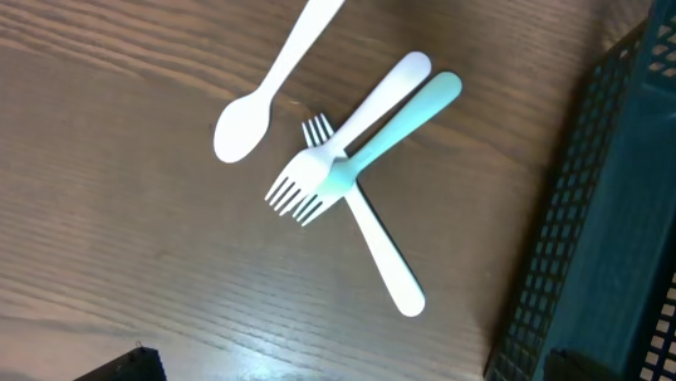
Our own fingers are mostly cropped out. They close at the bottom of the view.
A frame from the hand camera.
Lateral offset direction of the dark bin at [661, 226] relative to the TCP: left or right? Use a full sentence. With the gripper as reference, the dark bin at [661, 226] sits to the right.
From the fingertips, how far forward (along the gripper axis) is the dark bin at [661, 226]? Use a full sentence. Projected onto the approach axis, the distance from the fingertips to the dark bin at [661, 226] comes to 209 millimetres.
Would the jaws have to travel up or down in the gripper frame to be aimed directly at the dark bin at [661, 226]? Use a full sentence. In the end effector's frame, the vertical direction toward the dark bin at [661, 226] is down.
